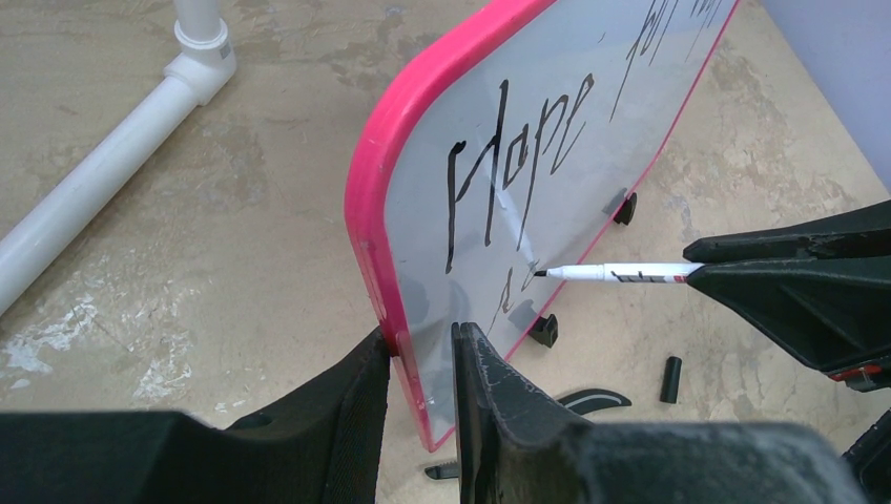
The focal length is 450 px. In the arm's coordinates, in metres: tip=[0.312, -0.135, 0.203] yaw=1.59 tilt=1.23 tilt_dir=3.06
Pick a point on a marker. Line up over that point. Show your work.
Marker: at (623, 272)
Spot straight below the gripper: (428, 330)
Offset right in the image ≈ 0.108 m
Offset up in the image ≈ 0.043 m
Image right, in the arm's axes = (cos(yaw), sin(yaw)) = (cos(1.59), sin(1.59)) = (-0.019, 1.000)
Image up, in the arm's axes = (-sin(yaw), cos(yaw)) = (-1.000, -0.019)
Move = offset right · image right + offset up · image up = 0.108 · (-0.019, 1.000) + 0.043 · (-1.000, -0.019) = (-0.045, 0.107) m
Target = tip + move = (0.312, -0.135) + (-0.045, 0.107) = (0.267, -0.028) m
Distance to move = √((-0.045)² + 0.107²) = 0.116 m
Lined up to begin with (within 0.02 m)? 0.116 ≥ 0.02, so no
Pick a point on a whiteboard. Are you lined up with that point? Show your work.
Whiteboard: at (521, 123)
Spot straight below the gripper: (428, 330)
Offset right in the image ≈ 0.010 m
Offset up in the image ≈ 0.043 m
Image right, in the arm's axes = (cos(yaw), sin(yaw)) = (cos(1.59), sin(1.59)) = (-0.019, 1.000)
Image up, in the arm's axes = (-sin(yaw), cos(yaw)) = (-1.000, -0.019)
Move = offset right · image right + offset up · image up = 0.010 · (-0.019, 1.000) + 0.043 · (-1.000, -0.019) = (-0.043, 0.009) m
Target = tip + move = (0.312, -0.135) + (-0.043, 0.009) = (0.269, -0.126) m
Distance to move = √((-0.043)² + 0.009²) = 0.044 m
Lined up (within 0.02 m)? 0.044 ≥ 0.02, so no
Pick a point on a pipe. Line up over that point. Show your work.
Pipe: at (199, 70)
Spot straight below the gripper: (428, 330)
Offset right in the image ≈ -0.139 m
Offset up in the image ≈ 0.210 m
Image right, in the arm's axes = (cos(yaw), sin(yaw)) = (cos(1.59), sin(1.59)) = (-0.019, 1.000)
Image up, in the arm's axes = (-sin(yaw), cos(yaw)) = (-1.000, -0.019)
Move = offset right · image right + offset up · image up = -0.139 · (-0.019, 1.000) + 0.210 · (-1.000, -0.019) = (-0.207, -0.143) m
Target = tip + move = (0.312, -0.135) + (-0.207, -0.143) = (0.105, -0.278) m
Distance to move = √((-0.207)² + (-0.143)²) = 0.252 m
Lined up to begin with (within 0.02 m)? 0.252 ≥ 0.02, so no
